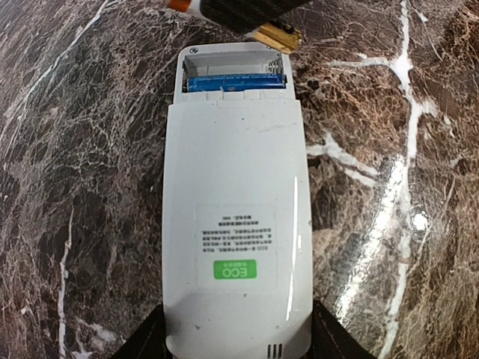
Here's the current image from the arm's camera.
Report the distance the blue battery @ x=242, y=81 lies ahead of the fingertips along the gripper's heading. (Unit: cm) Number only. 4.9
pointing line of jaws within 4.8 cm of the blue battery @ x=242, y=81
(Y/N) N
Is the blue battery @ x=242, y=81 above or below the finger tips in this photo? above
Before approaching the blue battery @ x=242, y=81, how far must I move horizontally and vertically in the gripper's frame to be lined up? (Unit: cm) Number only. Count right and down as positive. (0.1, -8.3)
